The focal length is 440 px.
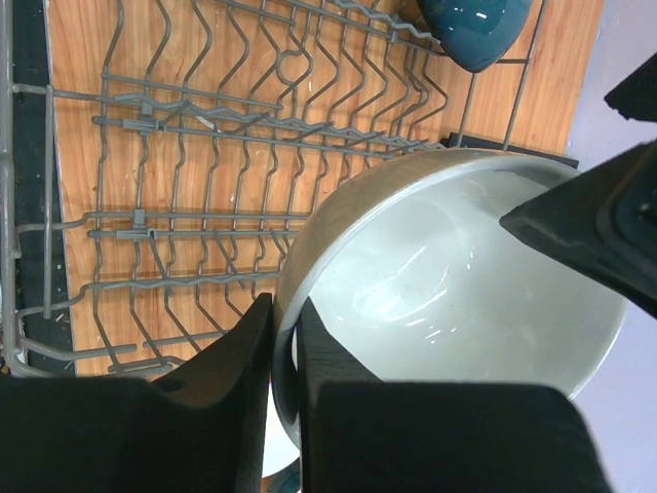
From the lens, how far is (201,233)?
0.38 metres

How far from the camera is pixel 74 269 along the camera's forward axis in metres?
0.33

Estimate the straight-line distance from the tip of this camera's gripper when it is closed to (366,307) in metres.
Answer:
0.04

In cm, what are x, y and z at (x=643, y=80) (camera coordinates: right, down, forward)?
(10.3, -5.5, 15.0)

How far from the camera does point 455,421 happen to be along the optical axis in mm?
32

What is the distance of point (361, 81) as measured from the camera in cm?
43.7

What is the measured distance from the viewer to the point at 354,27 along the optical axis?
414 mm

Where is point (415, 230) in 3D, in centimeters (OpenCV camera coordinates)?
(3.3, -0.6, 17.4)

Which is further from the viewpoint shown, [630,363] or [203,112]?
[630,363]

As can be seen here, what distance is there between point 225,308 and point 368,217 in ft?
1.13

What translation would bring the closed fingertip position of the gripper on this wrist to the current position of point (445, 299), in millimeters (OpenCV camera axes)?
(63, 3, 38)

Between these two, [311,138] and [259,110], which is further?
[311,138]

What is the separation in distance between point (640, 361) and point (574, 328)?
0.64 metres

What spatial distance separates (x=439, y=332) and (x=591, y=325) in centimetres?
5.5

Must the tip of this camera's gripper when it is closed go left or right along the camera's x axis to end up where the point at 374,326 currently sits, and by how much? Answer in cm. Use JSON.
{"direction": "right", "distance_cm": 3.3}

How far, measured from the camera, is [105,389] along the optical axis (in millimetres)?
32

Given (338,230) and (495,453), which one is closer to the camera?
(495,453)

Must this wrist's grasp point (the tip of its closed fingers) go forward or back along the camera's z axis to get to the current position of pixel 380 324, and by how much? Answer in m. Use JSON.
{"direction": "forward", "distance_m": 0.035}

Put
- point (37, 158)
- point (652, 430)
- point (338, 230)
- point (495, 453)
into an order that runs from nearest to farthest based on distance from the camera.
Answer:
point (495, 453)
point (338, 230)
point (37, 158)
point (652, 430)

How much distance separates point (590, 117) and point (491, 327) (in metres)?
0.64

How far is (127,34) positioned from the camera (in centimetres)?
30.4

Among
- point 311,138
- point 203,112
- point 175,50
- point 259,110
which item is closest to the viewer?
point 175,50

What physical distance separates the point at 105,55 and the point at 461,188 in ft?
0.90

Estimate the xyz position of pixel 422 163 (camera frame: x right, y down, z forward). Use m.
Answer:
(0.025, -0.022, 0.121)

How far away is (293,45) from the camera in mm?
383

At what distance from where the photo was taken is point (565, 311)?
16.3cm

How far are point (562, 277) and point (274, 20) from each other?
1.025 ft
